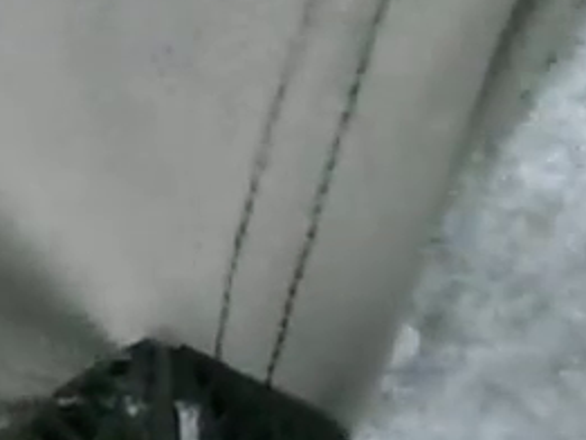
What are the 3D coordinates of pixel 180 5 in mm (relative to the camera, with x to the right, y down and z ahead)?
(-13, -25, 120)

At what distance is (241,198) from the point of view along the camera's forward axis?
0.427 feet

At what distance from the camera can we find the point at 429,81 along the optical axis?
122 mm

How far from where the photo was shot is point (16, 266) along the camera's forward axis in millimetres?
135

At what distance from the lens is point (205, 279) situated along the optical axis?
0.443ft

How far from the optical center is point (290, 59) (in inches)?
4.83

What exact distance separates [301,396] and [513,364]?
0.096 feet

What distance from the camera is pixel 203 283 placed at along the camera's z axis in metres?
0.135

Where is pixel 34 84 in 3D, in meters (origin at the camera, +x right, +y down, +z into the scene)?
(-0.032, -0.017, 0.124)

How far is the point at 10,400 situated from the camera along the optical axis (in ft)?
0.459

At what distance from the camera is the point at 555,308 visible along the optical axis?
13.6cm

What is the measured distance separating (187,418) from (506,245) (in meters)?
0.046

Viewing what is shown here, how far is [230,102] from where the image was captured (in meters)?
0.125

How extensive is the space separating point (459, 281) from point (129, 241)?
0.044m

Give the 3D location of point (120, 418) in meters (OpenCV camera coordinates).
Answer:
(-0.020, 0.023, 0.115)

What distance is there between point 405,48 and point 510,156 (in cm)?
1.9
